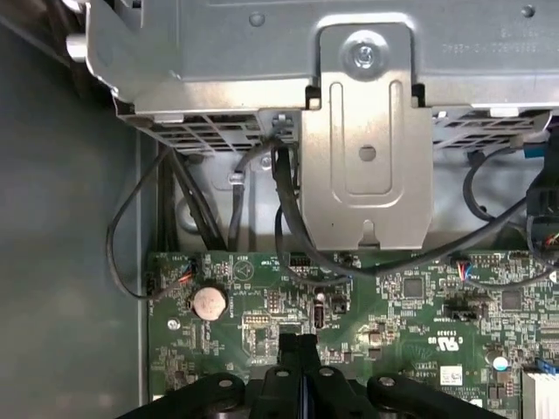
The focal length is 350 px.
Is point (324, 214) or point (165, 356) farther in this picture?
point (165, 356)

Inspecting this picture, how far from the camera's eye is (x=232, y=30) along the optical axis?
131 mm

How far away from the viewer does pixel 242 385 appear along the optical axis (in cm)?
10.9

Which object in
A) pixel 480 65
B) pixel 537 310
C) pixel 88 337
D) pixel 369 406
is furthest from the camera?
pixel 537 310

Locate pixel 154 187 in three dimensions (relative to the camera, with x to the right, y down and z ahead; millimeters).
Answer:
(-80, -17, 225)

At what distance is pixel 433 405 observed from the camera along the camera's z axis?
3.65 inches

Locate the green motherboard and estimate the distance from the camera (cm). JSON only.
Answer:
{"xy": [411, 305], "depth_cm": 20.8}

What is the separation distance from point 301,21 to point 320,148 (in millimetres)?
49

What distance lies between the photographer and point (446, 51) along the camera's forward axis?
127 millimetres

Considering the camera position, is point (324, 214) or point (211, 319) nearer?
point (324, 214)

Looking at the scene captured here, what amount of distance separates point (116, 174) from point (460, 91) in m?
0.166

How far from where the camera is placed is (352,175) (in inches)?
5.05

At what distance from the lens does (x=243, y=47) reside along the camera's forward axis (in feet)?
0.429

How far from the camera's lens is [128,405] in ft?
0.639

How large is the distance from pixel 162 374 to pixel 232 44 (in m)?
0.192

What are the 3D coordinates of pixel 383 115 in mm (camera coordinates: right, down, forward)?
(39, -36, 128)

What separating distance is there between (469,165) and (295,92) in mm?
149

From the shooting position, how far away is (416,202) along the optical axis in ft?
0.417
